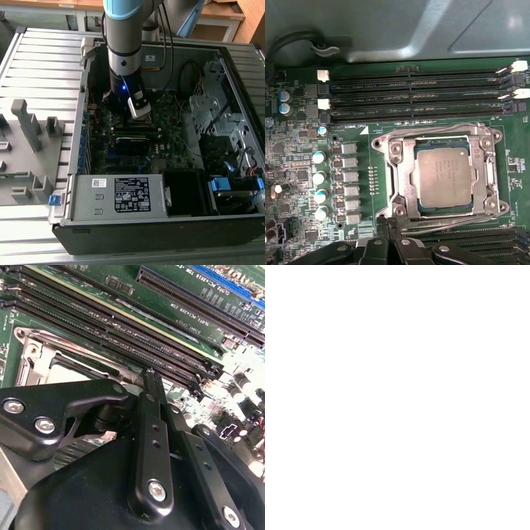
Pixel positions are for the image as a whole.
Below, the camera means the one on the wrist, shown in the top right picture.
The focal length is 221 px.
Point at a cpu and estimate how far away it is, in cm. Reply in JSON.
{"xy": [443, 178], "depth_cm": 16.1}
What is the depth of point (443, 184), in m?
0.161
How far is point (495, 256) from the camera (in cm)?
16.3
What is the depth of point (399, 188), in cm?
16.2
